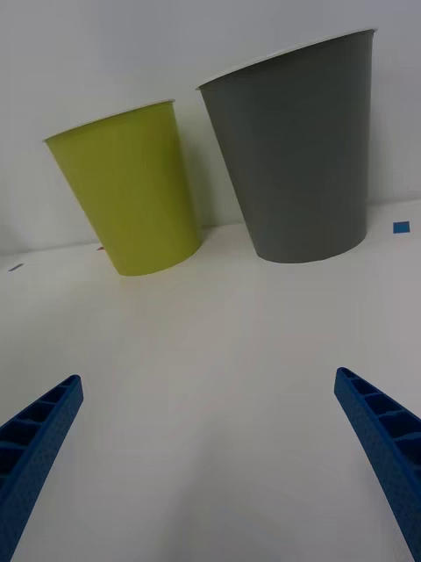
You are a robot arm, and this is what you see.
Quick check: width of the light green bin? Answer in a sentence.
The estimated width of the light green bin is 168 millimeters.

